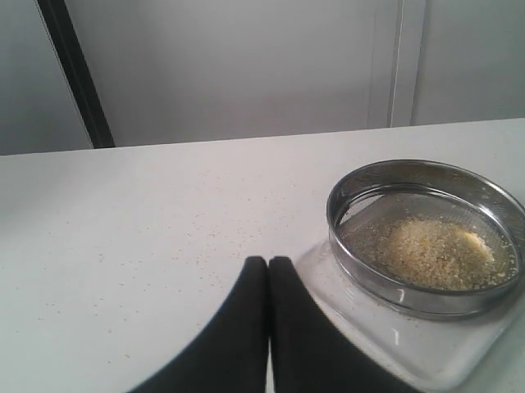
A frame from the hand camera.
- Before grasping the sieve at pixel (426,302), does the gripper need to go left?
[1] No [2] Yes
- [1]
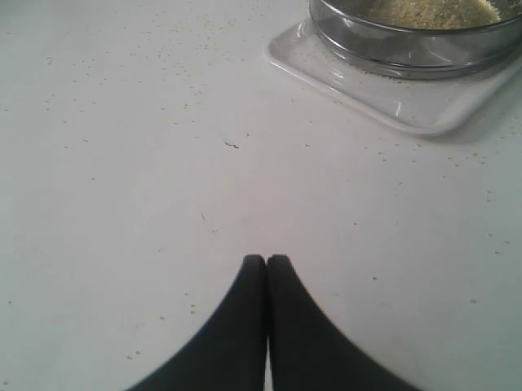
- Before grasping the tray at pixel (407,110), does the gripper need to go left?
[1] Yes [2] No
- [2]
